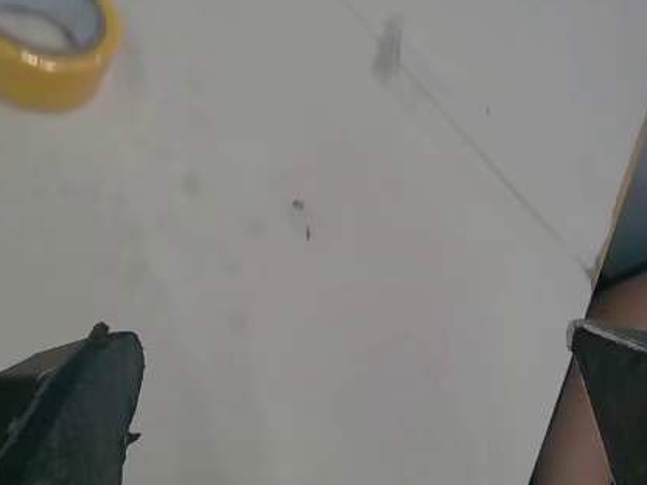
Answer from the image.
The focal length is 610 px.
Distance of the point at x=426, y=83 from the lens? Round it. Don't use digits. Thirty-two centimetres.
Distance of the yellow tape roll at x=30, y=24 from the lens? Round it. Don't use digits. Twenty centimetres.
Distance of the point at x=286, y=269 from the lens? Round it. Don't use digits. Twenty-two centimetres.
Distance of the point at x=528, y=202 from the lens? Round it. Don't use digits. Thirty-two centimetres.
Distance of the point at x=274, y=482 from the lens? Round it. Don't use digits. Eighteen centimetres.
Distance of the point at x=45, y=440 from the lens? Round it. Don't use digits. Six centimetres.
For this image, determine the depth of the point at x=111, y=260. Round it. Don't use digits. Eighteen centimetres.
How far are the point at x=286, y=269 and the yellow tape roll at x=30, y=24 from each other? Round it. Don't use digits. Eleven centimetres.
